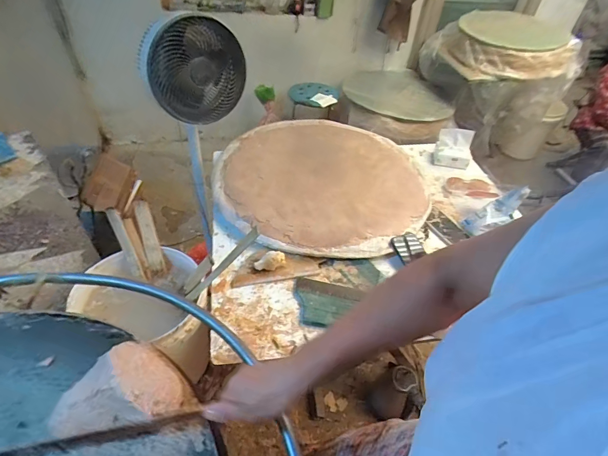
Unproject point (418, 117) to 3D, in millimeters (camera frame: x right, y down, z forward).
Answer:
(644, -624, 2013)

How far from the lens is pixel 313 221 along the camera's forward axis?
0.978 meters

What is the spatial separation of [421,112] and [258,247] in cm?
149.6

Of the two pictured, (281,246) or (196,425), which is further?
(281,246)

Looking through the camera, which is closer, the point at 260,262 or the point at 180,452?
the point at 180,452

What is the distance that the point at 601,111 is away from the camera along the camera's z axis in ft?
6.706

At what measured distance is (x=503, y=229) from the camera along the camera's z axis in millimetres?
365

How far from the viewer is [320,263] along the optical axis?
3.008 feet

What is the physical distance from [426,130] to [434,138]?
0.063 meters

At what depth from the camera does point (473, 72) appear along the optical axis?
2067mm

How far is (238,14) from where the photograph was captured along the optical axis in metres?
2.266

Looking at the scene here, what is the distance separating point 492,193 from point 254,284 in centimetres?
77.4

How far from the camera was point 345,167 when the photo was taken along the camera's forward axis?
114.5 cm

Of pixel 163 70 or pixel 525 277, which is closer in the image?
pixel 525 277

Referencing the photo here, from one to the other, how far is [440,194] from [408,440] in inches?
34.25

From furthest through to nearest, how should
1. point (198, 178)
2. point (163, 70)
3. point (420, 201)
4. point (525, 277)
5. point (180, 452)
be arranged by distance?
point (198, 178) > point (420, 201) > point (163, 70) > point (180, 452) > point (525, 277)

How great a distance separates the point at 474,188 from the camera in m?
1.099

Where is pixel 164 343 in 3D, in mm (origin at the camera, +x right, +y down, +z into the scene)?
(-291, 242, 745)

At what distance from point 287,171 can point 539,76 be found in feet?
5.954

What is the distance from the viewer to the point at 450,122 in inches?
82.33

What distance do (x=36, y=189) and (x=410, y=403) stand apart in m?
1.295

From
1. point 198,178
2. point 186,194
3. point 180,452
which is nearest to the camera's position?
point 180,452

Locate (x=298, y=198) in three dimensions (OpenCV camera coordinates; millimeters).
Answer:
(-16, -85, 1032)
